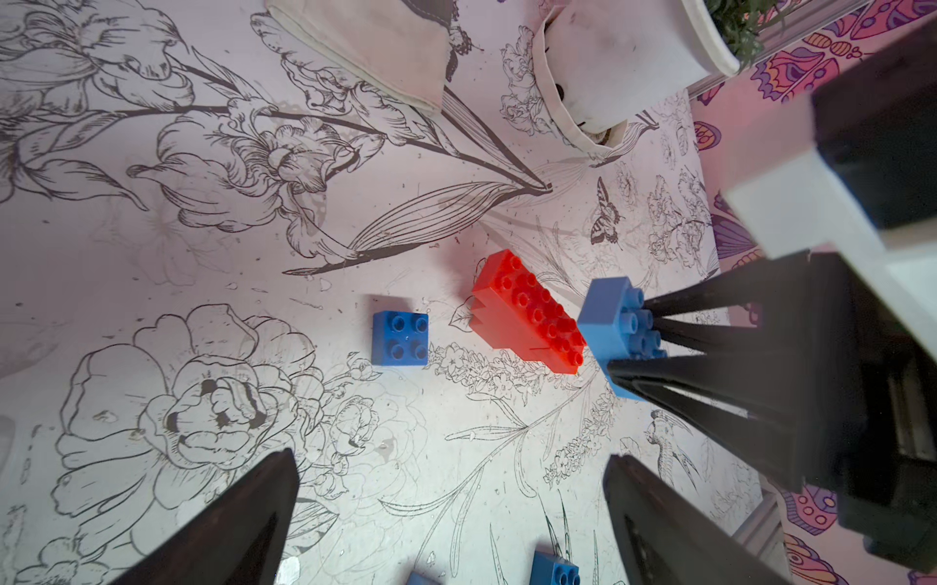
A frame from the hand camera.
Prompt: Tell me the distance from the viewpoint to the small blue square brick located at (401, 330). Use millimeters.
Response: 201

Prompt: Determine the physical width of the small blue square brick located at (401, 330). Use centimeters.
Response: 3.5

